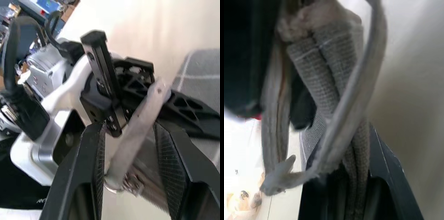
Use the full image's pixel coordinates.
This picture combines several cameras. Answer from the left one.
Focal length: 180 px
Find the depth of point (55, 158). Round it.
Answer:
~0.10 meters.
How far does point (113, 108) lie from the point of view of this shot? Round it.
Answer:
~0.12 meters.
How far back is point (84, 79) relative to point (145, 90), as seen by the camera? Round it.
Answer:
~0.02 meters.
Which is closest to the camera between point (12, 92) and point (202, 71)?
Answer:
Point (12, 92).
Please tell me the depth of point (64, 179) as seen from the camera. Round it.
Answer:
~0.06 meters.
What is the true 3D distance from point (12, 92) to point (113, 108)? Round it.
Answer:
~0.06 meters.
